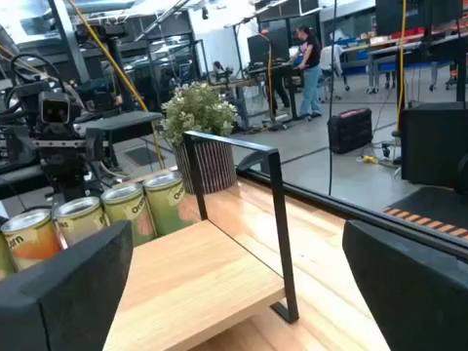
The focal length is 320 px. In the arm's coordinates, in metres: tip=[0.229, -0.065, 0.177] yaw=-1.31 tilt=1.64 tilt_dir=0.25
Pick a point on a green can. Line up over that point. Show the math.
Green can: pixel (169, 201)
Spot straight below the gripper: below the image
Gap right in the image ≈ -0.105 m
Gap up in the image ≈ 0.372 m
Image right, in the arm's axes = (cos(yaw), sin(yaw)) = (cos(-1.31), sin(-1.31)) = (0.258, -0.966)
Image up, in the arm's axes = (-sin(yaw), cos(yaw)) = (0.966, 0.258)
Move = gap right × image right + gap up × image up = -0.105 × (0.258, -0.966) + 0.372 × (0.966, 0.258) = (0.332, 0.197) m
Target = tip + move = (0.229, -0.065) + (0.332, 0.197) = (0.561, 0.132) m
Distance to move = √(0.332² + 0.197²) = 0.386 m
Lined up to begin with (within 0.02 m)? 0.386 ≥ 0.02, so no
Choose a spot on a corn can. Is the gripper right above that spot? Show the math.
Corn can: pixel (80, 215)
Spot straight below the gripper: below the image
Gap right in the image ≈ -0.213 m
Gap up in the image ≈ 0.299 m
Image right, in the arm's axes = (cos(yaw), sin(yaw)) = (cos(-1.31), sin(-1.31)) = (0.258, -0.966)
Image up, in the arm's axes = (-sin(yaw), cos(yaw)) = (0.966, 0.258)
Move = gap right × image right + gap up × image up = -0.213 × (0.258, -0.966) + 0.299 × (0.966, 0.258) = (0.234, 0.283) m
Target = tip + move = (0.229, -0.065) + (0.234, 0.283) = (0.463, 0.218) m
Distance to move = √(0.234² + 0.283²) = 0.367 m
Lined up (within 0.02 m)? 0.367 ≥ 0.02, so no
